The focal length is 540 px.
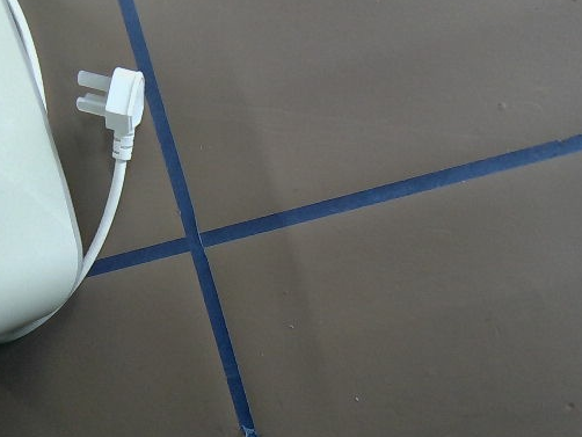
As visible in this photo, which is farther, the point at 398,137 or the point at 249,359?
the point at 249,359

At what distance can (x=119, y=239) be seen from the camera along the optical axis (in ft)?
1.185

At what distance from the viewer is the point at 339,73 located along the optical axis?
334 millimetres

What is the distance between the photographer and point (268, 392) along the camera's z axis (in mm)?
356

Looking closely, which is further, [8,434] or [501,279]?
[8,434]

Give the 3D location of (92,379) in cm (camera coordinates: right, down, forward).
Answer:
(-13.7, 11.1, 37.1)

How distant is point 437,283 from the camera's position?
0.335 metres

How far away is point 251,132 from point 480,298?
178mm

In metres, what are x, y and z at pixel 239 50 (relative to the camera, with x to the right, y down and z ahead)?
(-0.032, -0.105, 0.342)

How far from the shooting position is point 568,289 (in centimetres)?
32.5

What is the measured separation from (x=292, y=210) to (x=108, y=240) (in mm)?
126

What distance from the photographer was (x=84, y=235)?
362 millimetres

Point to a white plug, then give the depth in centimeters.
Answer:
(114, 99), 32.0 centimeters

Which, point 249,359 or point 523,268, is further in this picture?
point 249,359

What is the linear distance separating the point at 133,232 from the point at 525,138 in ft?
0.833

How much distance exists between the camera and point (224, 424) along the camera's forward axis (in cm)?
36.1

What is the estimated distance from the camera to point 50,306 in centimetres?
32.7

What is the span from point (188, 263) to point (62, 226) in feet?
0.262
